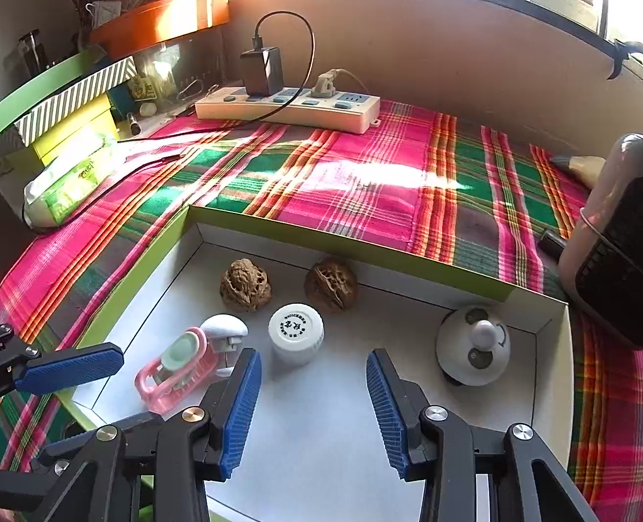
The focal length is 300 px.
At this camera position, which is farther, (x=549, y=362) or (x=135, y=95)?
(x=135, y=95)

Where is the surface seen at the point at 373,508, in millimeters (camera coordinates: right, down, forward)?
(24, 109, 98)

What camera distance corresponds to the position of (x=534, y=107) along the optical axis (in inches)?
12.94

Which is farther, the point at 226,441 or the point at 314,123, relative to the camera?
the point at 314,123

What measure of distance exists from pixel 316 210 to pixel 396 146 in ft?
0.455

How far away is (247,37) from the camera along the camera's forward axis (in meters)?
0.445

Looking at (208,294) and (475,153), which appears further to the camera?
(475,153)

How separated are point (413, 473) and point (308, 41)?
1.877ft

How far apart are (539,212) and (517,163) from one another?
0.093 meters

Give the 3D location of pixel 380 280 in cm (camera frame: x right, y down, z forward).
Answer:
(3.3, 1.0, 16.6)

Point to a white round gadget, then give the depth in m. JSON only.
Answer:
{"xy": [473, 346], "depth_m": 0.129}

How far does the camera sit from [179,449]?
0.057 meters

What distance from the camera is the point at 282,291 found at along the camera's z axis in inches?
6.94

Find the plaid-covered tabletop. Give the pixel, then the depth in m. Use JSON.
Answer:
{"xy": [362, 182], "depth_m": 0.246}

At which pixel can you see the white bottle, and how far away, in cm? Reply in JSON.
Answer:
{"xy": [295, 332], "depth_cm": 13.9}

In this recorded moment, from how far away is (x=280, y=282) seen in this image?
0.591 feet

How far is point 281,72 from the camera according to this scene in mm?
349

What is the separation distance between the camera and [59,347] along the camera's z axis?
0.151m

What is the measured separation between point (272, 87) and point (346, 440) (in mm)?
392

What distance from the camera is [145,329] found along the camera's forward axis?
0.524 feet
